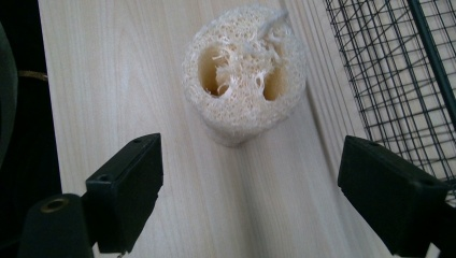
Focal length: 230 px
Quick check: width of the loofah at (x=244, y=73), in centimetres?
6.2
Looking at this photo, is the loofah at (x=244, y=73) or the basket at (x=397, y=69) farther from where the picture was taken?
basket
What distance is there between the basket at (x=397, y=69) and the loofah at (x=244, y=73), in centimetres?
15.4
